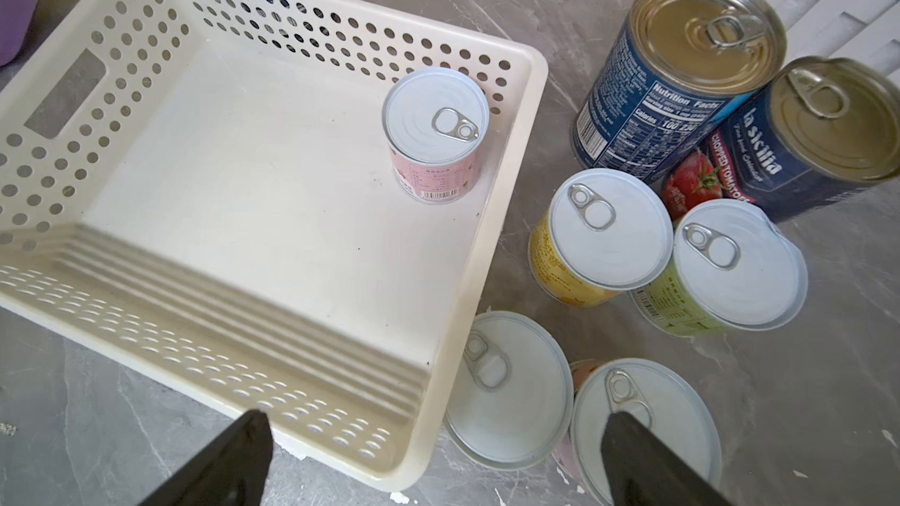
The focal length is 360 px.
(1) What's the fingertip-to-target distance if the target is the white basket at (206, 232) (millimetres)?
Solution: My estimate: 274 mm.
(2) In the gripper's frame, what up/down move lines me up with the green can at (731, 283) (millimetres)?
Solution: It's 34 mm down.
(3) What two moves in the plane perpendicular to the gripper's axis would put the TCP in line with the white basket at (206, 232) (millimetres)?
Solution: Go 185 mm left and 47 mm down.
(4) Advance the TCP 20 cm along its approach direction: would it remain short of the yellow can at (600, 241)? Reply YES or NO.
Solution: NO
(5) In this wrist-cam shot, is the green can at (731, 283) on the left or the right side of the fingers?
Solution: Easy: right.
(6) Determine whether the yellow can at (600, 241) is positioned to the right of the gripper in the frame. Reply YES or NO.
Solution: YES
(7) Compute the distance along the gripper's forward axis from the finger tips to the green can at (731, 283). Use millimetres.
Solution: Approximately 114 mm.
